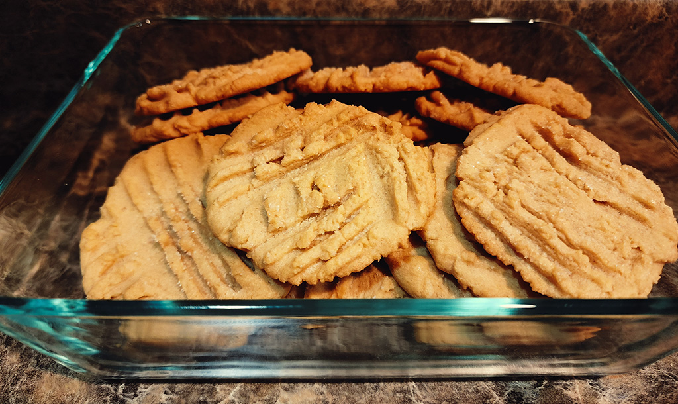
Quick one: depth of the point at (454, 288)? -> 0.172 m.
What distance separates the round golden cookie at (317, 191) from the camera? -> 0.172 m.
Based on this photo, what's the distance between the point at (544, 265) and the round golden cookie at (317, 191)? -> 0.073 m.
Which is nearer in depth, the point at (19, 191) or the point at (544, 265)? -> The point at (544, 265).
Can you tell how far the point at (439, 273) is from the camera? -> 0.174 m.
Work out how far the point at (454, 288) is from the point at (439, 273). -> 0.007 m.
